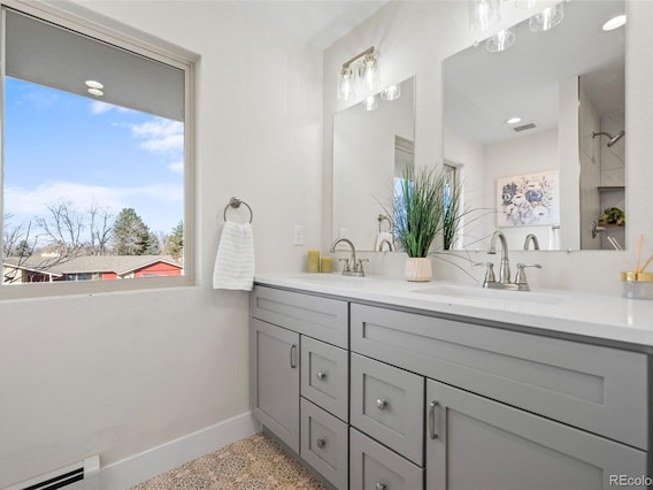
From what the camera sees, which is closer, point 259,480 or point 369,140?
point 259,480

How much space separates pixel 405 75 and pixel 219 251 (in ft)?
4.56

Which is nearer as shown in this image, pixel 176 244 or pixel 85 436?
pixel 85 436

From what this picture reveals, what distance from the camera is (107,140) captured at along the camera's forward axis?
1508 mm

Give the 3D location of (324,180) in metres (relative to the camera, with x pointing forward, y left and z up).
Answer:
(2.26, 0.01, 0.45)

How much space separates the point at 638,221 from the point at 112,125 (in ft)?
7.11

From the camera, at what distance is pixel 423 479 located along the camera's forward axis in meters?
1.01

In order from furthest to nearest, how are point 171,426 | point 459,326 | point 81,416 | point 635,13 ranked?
point 171,426, point 81,416, point 635,13, point 459,326

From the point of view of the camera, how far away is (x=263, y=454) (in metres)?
1.66

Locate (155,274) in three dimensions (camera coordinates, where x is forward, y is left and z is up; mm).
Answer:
(1634, 875, -149)

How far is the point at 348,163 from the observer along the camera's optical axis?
2.11m

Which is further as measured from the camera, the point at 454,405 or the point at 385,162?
the point at 385,162

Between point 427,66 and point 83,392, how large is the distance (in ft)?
7.29

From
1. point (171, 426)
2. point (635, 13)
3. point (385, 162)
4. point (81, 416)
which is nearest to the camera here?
point (635, 13)

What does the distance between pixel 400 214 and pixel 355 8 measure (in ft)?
4.11

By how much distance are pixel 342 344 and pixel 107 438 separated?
3.72ft

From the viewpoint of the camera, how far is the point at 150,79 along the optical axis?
5.42 feet

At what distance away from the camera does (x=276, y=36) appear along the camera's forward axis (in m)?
2.02

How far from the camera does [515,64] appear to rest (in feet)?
4.66

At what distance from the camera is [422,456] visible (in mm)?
1013

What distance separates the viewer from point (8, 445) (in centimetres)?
119

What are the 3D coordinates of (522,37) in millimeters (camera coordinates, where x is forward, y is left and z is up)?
(1385, -817, 868)

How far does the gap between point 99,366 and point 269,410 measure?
831 mm
